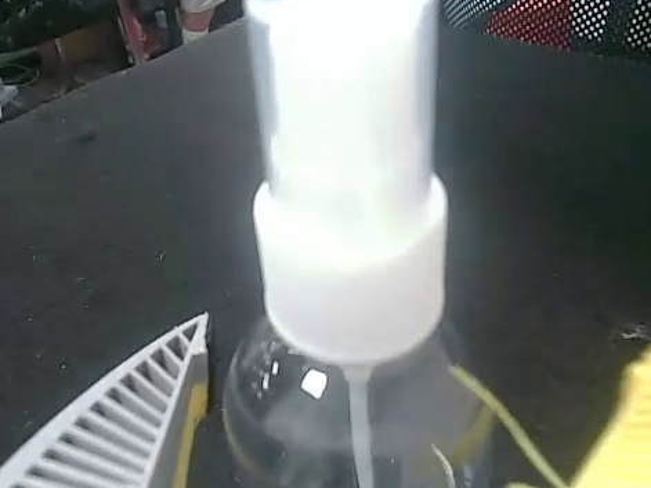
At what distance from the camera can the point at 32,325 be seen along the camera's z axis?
0.791 feet

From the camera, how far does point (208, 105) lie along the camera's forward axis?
0.388 metres

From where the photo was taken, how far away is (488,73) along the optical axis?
40.0cm

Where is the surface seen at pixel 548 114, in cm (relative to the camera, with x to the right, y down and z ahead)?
(12.2, -7.2, 35.4)

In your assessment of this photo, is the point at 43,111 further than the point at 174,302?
Yes

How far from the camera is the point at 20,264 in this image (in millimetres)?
272

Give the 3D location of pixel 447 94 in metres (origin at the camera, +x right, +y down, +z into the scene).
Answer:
(0.073, -0.090, 0.381)

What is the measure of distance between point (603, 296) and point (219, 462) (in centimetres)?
15.1

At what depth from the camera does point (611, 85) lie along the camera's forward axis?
1.241 feet

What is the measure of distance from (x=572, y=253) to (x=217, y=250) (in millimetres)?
147

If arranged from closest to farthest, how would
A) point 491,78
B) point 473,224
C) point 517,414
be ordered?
point 517,414 → point 473,224 → point 491,78

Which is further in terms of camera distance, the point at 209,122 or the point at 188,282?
the point at 209,122

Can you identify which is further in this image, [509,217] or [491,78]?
[491,78]

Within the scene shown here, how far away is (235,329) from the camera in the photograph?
0.773 feet

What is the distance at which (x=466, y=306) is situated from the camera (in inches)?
9.44

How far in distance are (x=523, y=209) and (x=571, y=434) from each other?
0.117 metres

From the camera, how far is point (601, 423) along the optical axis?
0.199m

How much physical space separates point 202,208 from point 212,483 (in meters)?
0.145

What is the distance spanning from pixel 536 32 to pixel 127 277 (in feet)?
1.125

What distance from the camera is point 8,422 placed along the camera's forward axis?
206 millimetres

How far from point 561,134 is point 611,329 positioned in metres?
0.139

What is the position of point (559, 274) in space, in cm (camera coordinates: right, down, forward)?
(9.0, 1.2, 25.2)

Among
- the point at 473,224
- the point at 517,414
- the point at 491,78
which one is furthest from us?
the point at 491,78
